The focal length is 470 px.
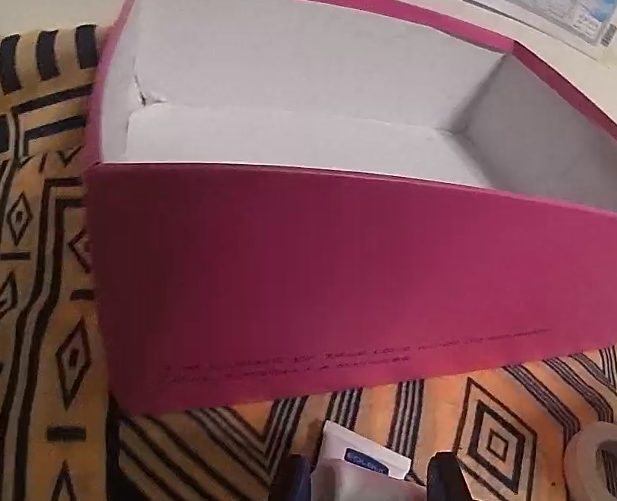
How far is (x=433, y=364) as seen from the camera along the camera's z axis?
0.191m

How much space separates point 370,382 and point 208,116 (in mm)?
224

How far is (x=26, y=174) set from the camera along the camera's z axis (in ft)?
0.837

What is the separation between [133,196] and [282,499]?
0.072 meters

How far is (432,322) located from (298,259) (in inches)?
2.59

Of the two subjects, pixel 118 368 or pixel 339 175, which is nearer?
pixel 339 175

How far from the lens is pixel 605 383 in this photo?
0.224 meters

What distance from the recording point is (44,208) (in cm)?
23.4

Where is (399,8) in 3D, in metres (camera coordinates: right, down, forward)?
(0.059, -0.181, 0.307)

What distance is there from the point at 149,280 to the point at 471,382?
15.9cm

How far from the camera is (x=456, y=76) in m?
0.359

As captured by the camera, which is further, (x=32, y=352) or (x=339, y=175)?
(x=32, y=352)

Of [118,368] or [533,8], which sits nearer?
[118,368]

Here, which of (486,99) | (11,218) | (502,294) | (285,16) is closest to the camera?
(502,294)

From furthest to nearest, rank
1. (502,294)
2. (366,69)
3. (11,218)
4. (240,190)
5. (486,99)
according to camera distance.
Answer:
(486,99), (366,69), (11,218), (502,294), (240,190)

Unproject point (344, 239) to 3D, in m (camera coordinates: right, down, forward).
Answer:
(0.009, -0.003, 0.120)

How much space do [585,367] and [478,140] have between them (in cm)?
22.9

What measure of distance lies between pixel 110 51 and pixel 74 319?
0.356ft

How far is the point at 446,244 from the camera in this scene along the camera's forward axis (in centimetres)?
13.1

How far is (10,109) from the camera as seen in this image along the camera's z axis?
0.287 meters

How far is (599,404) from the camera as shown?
21.0 centimetres

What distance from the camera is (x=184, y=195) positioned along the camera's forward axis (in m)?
0.098

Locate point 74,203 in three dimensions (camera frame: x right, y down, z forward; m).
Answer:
(-0.132, -0.032, 0.242)
